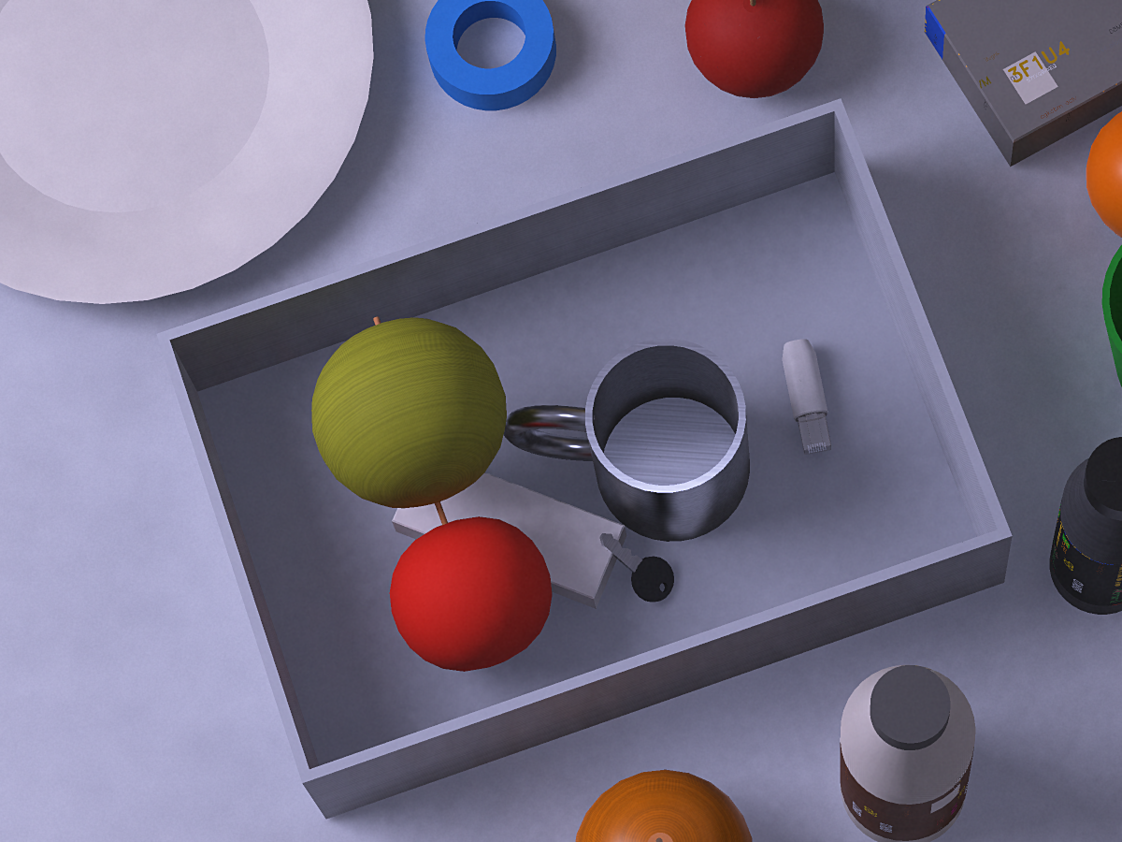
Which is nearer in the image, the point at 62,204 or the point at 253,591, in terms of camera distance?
the point at 253,591

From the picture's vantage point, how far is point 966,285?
1641mm

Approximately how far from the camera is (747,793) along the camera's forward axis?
62.33 inches

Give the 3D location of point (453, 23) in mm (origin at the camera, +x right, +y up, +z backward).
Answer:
(-47, 173, -1672)

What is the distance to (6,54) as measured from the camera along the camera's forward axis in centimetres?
169.8

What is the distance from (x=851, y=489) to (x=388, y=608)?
202 mm

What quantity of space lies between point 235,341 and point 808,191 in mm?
257

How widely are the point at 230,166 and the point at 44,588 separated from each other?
203 mm

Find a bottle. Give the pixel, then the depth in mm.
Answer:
(905, 754), 1450 mm

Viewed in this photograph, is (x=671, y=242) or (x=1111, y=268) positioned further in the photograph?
(x=671, y=242)

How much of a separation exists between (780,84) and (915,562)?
23.4cm

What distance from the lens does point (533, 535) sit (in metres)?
1.600

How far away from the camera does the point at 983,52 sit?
163.8 centimetres

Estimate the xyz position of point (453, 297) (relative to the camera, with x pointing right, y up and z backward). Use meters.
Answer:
(-0.046, 0.053, -1.644)

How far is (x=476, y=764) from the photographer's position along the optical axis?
1.591 m

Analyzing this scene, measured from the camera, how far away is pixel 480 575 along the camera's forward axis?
1.540 metres

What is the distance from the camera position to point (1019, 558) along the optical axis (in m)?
1.604
